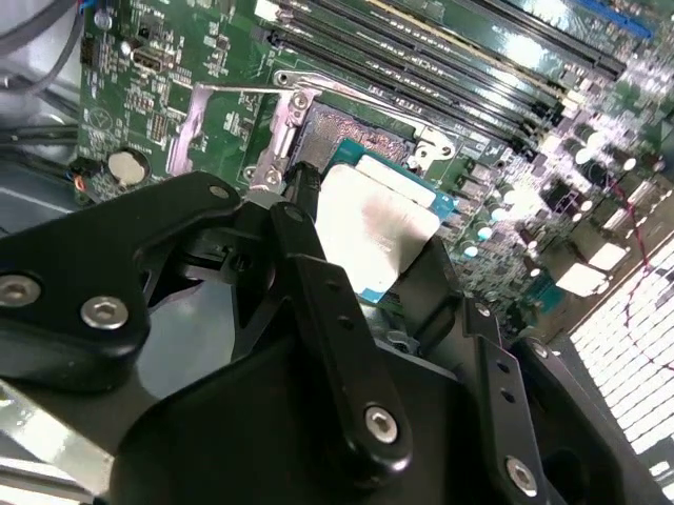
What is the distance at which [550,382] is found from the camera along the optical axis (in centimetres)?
10.5

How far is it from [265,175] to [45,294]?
0.180 meters

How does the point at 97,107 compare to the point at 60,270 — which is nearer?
the point at 60,270

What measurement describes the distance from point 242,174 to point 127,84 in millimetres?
73

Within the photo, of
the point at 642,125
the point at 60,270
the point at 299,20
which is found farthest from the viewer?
the point at 642,125

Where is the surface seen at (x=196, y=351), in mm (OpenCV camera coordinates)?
(-71, 52, 212)

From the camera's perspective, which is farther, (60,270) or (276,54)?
(276,54)

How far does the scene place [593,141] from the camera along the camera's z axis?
0.214m

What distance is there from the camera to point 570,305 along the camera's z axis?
25.9 centimetres

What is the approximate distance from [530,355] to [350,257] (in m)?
0.073

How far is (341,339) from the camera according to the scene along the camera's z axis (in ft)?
0.250

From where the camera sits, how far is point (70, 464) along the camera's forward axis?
2.36 inches

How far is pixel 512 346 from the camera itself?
0.387 feet

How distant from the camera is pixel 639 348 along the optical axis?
20.8 centimetres

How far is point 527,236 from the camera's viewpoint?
252mm

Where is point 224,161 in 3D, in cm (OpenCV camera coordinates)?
(-6.3, -5.0, 23.7)

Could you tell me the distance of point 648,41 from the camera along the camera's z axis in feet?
0.640

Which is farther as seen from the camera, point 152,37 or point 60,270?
point 152,37

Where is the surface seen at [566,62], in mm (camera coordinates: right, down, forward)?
(111, -90, 199)

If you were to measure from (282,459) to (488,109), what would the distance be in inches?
8.00

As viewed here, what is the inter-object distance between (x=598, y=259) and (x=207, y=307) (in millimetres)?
222

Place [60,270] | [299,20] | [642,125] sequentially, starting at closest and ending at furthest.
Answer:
1. [60,270]
2. [299,20]
3. [642,125]

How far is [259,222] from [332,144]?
0.123 m
